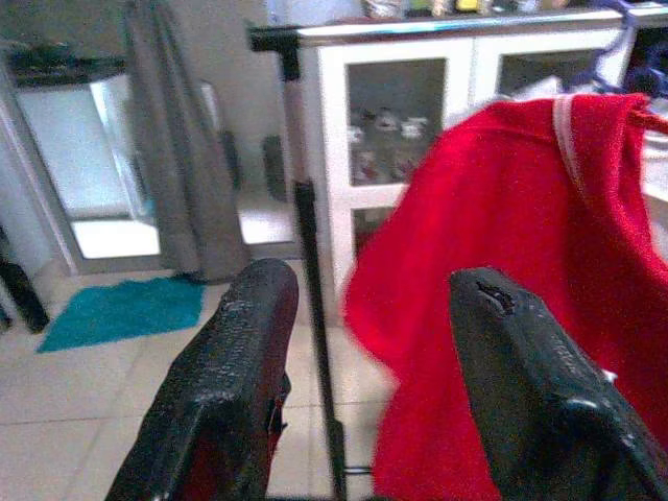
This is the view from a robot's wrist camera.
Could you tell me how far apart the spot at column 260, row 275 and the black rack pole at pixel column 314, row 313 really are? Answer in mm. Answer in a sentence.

From the spot at column 260, row 275 to the black rack pole at pixel column 314, row 313 it is 519 millimeters.

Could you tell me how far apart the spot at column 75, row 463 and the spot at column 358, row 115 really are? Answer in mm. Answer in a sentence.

From the spot at column 75, row 463 to the spot at column 358, row 115 it is 991 millimeters.

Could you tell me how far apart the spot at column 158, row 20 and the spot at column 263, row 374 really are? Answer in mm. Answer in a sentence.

From the spot at column 158, row 20 to the spot at column 263, row 374 it is 1165 millimeters.

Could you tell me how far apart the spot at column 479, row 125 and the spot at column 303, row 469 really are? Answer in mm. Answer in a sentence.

From the spot at column 479, row 125 to the spot at column 303, row 469 it is 825 millimeters.

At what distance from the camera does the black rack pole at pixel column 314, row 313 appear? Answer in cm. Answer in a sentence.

Relative to the camera, the black rack pole at pixel column 314, row 313 sits at a depth of 60.0 centimeters.

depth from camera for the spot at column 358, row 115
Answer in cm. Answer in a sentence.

The camera is separated from the spot at column 358, row 115 by 98.3 centimeters.

